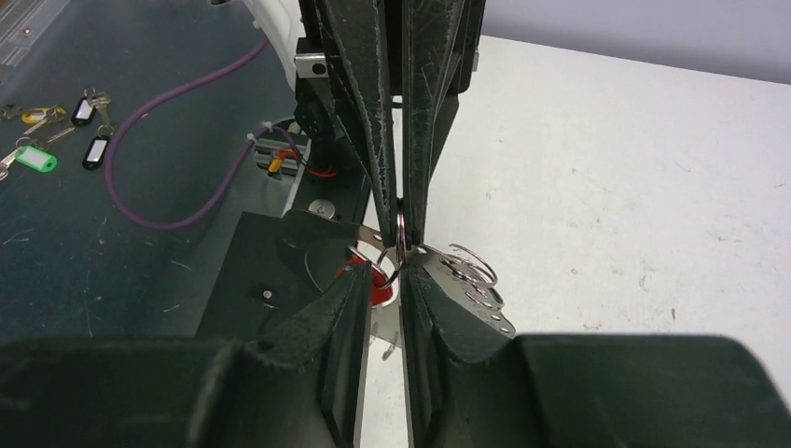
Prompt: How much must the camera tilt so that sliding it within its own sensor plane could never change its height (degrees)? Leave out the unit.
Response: 27

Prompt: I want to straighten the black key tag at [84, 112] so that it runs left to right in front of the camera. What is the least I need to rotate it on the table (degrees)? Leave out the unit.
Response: 84

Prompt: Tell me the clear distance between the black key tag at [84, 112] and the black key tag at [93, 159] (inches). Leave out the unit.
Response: 1

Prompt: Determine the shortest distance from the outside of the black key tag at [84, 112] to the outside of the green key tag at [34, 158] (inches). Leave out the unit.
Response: 2

